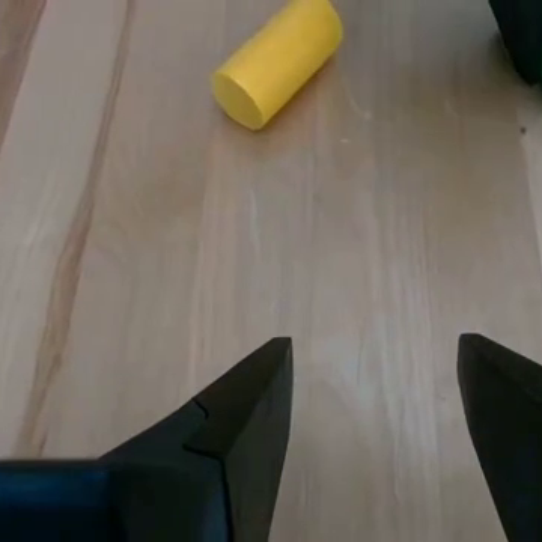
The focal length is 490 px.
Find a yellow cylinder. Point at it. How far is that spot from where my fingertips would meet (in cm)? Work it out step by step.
Where the fingertips would meet: pixel (372, 357), depth ≈ 10.9 cm
Yellow cylinder: pixel (285, 53), depth ≈ 20.7 cm
Ahead = object depth − fingertip depth = 20.7 − 10.9 = 9.8 cm
Right of the fingertips ≈ -2.8 cm
Down from the fingertips ≈ -11.2 cm
Total distance = √(ahead² + right² + down²) = √(9.8² + (-2.8)² + (-11.2)²) = 15.1 cm
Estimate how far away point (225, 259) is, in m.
0.200
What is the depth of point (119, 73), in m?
0.233
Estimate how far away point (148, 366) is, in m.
0.183
